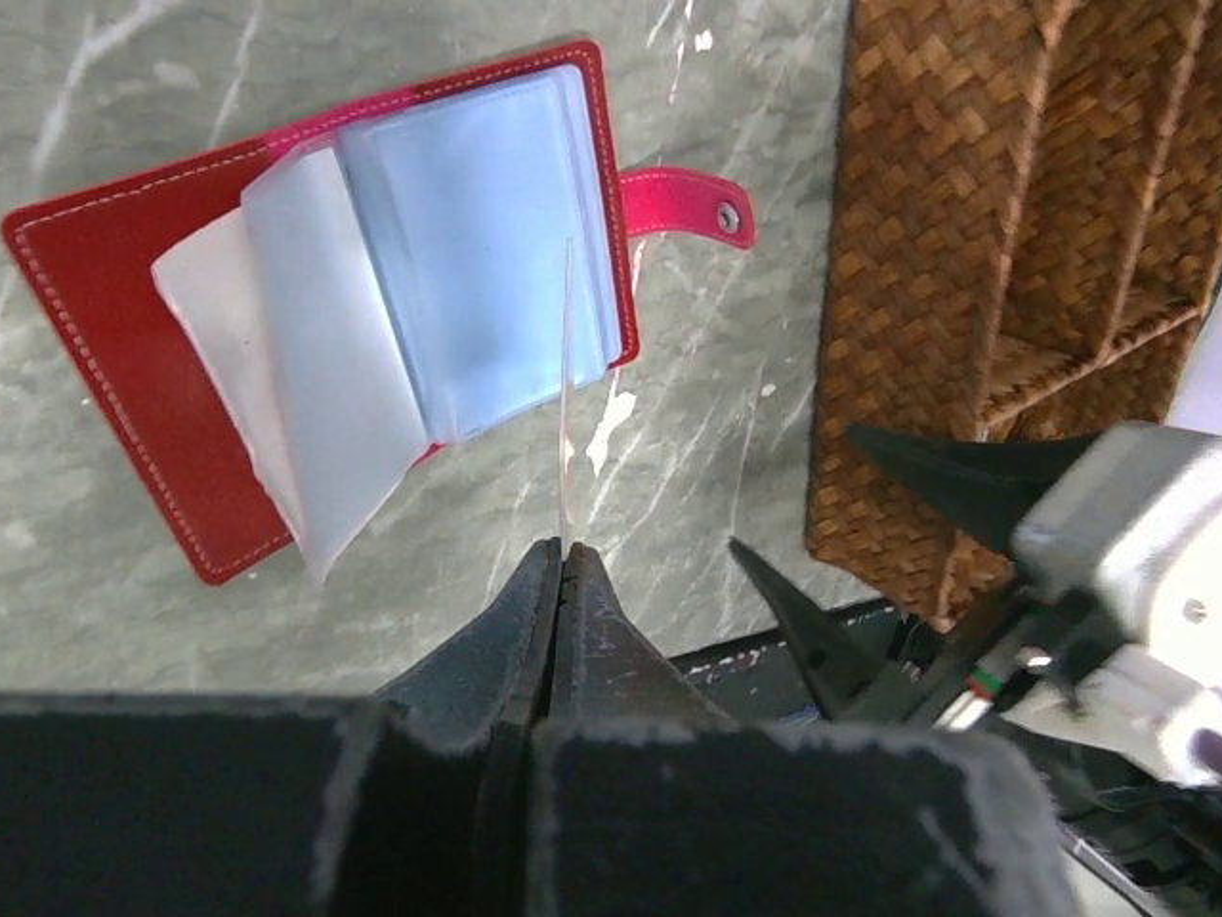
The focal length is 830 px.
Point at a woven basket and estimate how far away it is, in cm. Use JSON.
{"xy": [1058, 276], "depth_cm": 34.2}
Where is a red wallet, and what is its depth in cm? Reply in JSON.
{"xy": [90, 237], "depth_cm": 18.7}
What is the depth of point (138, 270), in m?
0.195
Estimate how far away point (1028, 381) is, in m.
0.335
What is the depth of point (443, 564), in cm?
28.9
